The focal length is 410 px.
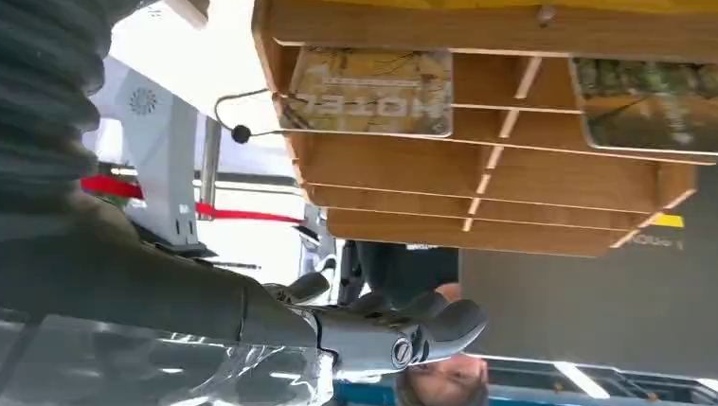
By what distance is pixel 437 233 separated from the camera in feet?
0.906

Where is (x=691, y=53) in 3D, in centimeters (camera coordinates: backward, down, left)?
(-13.1, -5.0, -11.1)

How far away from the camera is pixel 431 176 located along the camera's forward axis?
0.231m

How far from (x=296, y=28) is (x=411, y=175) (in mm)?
109

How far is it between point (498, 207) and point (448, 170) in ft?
0.151

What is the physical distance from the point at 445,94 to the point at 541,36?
4.0 centimetres

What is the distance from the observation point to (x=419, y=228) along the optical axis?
10.90 inches

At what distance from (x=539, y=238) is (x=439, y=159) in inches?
3.89

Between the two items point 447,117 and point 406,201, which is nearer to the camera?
point 447,117

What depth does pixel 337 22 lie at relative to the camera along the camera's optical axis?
0.145m

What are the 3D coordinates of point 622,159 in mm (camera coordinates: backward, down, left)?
(-228, -25, -152)

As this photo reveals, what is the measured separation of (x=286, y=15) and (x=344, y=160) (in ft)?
0.323

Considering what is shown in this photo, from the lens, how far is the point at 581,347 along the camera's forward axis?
1.090 feet

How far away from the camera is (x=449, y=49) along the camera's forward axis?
0.140 meters

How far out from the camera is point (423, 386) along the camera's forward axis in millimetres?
768

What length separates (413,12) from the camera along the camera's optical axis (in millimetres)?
144

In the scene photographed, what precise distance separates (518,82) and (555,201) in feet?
0.309

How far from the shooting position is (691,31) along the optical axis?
0.432 ft

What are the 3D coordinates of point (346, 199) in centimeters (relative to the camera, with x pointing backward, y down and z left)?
(-25.5, -0.2, 0.8)

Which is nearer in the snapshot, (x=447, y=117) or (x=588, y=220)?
(x=447, y=117)
